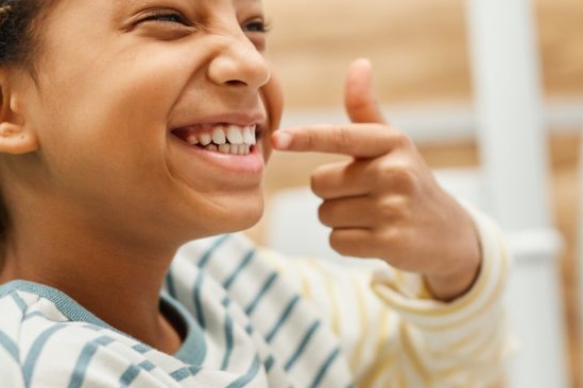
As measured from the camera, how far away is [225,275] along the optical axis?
80 centimetres

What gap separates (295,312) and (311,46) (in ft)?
3.13

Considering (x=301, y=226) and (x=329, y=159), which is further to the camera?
(x=329, y=159)

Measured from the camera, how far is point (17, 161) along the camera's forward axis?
64 cm

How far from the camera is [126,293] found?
2.16ft

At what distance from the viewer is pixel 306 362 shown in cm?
77

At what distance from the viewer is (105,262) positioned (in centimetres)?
65

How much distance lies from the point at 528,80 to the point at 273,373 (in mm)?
548

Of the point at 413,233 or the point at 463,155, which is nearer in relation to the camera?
the point at 413,233

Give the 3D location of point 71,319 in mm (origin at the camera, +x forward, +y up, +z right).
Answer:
(600, -66, -115)

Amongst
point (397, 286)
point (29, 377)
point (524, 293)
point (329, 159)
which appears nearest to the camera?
point (29, 377)

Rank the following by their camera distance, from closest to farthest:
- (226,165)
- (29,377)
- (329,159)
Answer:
(29,377)
(226,165)
(329,159)

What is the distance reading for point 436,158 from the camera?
68.2 inches

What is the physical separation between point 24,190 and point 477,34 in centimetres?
64

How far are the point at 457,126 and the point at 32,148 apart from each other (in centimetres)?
119

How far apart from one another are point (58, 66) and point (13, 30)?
36 mm

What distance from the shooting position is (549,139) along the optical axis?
182 centimetres

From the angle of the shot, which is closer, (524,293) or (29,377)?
(29,377)

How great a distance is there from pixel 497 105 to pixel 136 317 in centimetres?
59

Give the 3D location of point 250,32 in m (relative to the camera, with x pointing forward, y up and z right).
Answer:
(0.67, 0.10, -0.03)

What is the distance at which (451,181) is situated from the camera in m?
1.27

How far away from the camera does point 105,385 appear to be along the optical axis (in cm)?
52

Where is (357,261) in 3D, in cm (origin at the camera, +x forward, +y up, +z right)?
(125, -8, 7)
